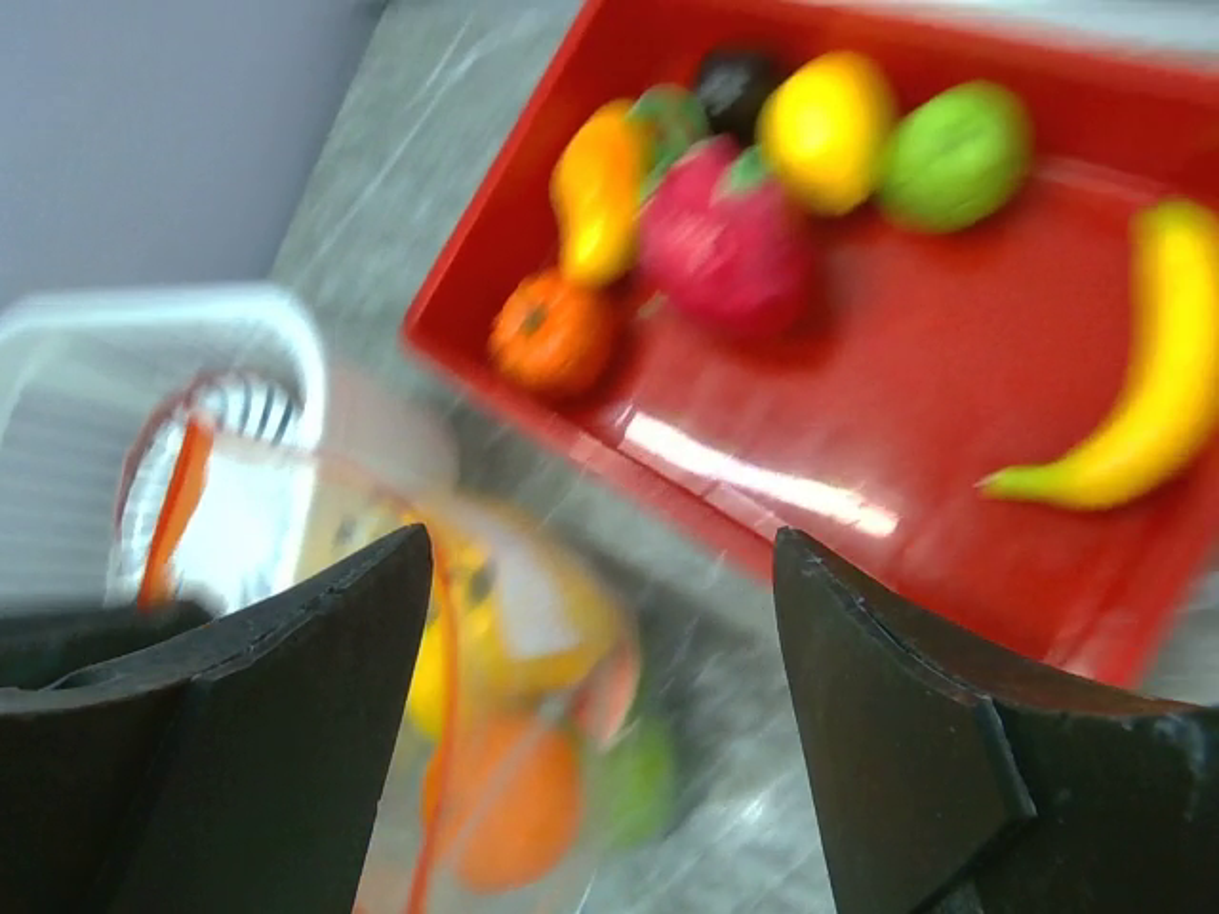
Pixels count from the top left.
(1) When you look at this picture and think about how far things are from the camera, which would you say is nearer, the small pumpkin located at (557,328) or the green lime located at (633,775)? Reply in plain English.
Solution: The green lime is closer to the camera.
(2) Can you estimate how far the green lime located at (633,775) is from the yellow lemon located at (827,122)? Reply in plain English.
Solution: Somewhere around 0.367 m.
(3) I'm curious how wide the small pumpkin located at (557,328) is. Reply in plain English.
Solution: Looks like 0.078 m.
